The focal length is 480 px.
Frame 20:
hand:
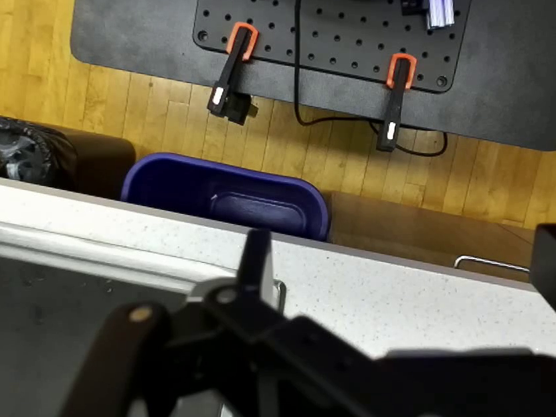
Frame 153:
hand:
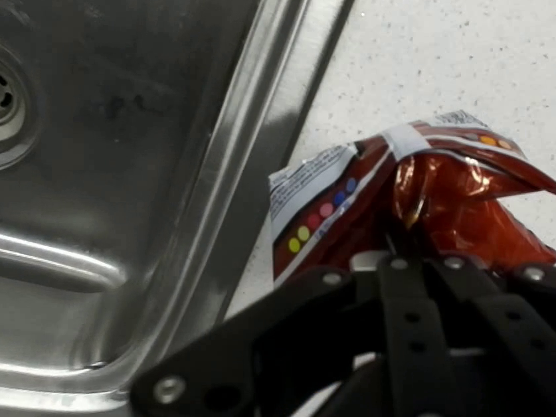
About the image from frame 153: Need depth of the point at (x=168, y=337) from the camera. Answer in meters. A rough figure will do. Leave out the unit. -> 0.36
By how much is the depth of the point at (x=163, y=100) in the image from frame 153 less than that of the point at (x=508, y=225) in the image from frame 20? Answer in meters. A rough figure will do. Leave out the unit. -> 0.81
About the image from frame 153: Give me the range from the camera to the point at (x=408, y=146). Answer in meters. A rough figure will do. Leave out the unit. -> 0.15
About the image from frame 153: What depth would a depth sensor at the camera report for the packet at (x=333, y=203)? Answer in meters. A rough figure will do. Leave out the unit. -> 0.15
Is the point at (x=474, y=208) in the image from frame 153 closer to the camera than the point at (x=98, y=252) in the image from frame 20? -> Yes.
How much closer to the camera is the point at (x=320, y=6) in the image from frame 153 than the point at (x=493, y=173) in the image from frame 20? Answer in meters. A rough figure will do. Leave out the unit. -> 1.02
